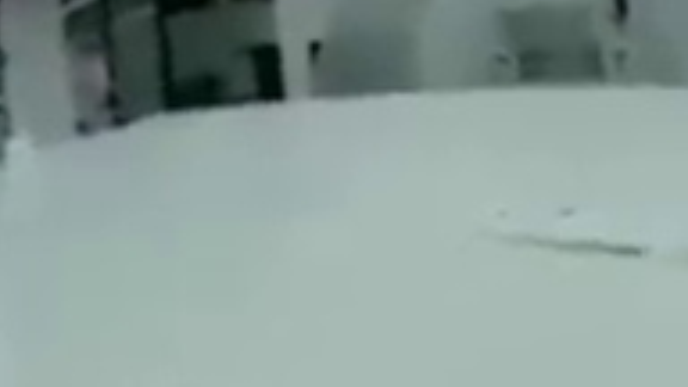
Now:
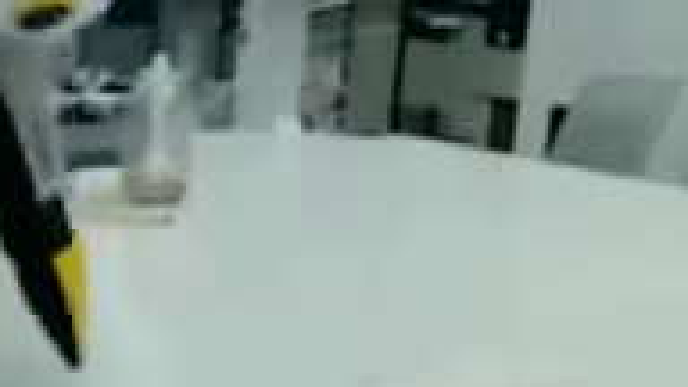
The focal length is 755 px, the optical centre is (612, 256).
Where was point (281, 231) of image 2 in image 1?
out of view
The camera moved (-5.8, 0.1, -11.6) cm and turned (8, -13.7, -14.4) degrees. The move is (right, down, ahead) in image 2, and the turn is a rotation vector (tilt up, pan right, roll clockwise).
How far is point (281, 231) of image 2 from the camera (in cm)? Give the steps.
Match in image 1: out of view, so can't triangulate
Estimated depth ≈ 60.9 cm
